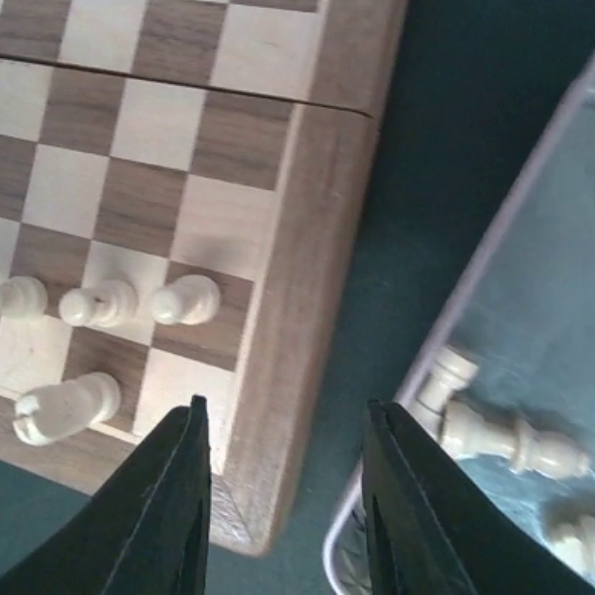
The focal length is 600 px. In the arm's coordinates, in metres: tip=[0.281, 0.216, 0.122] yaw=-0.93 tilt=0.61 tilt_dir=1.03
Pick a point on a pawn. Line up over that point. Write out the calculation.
Pawn: at (190, 299)
Going straight down, the gripper lands at: (368, 361)
Offset right in the image ≈ -0.047 m
Offset up in the image ≈ 0.021 m
Image right, in the arm's axes = (cos(yaw), sin(yaw)) = (cos(-0.93), sin(-0.93)) = (0.598, -0.802)
Image up, in the arm's axes = (-sin(yaw), cos(yaw)) = (0.802, 0.598)
Move = offset right × image right + offset up × image up = -0.047 × (0.598, -0.802) + 0.021 × (0.802, 0.598) = (-0.011, 0.050) m
Goal = tip + move = (0.281, 0.216) + (-0.011, 0.050) = (0.270, 0.266) m
Distance to move = √((-0.011)² + 0.050²) = 0.051 m
Already lined up (within 0.02 m)? 0.051 ≥ 0.02, so no
